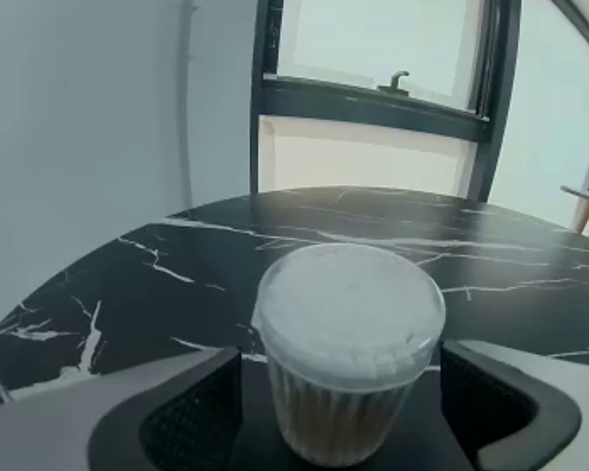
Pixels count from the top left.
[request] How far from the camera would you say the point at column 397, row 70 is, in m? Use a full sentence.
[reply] The depth of the point at column 397, row 70 is 0.681 meters.
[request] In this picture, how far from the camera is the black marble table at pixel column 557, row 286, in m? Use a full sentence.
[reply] The depth of the black marble table at pixel column 557, row 286 is 0.172 meters.
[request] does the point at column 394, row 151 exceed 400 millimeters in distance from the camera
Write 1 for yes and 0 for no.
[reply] 1
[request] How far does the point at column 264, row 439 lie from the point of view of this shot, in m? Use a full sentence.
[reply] The depth of the point at column 264, row 439 is 0.110 meters.
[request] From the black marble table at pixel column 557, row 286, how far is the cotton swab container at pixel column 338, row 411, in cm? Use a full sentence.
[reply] Taking depth into account, the black marble table at pixel column 557, row 286 and the cotton swab container at pixel column 338, row 411 are 26.1 centimeters apart.
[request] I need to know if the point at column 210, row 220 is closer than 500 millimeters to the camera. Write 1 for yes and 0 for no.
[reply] 1
